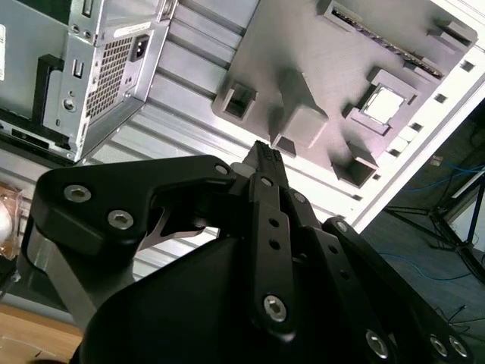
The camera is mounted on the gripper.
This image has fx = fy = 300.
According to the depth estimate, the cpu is 13 inches from the camera.
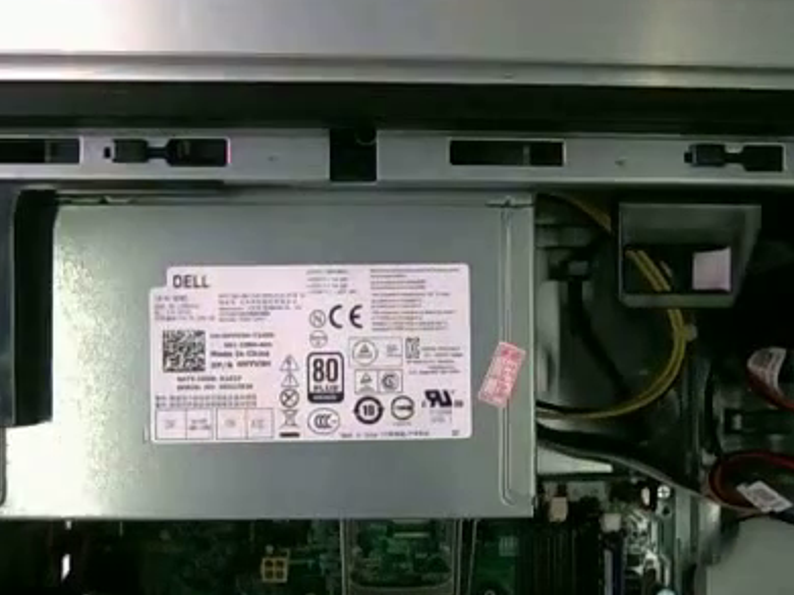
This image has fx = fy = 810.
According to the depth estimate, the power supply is 8 inches from the camera.
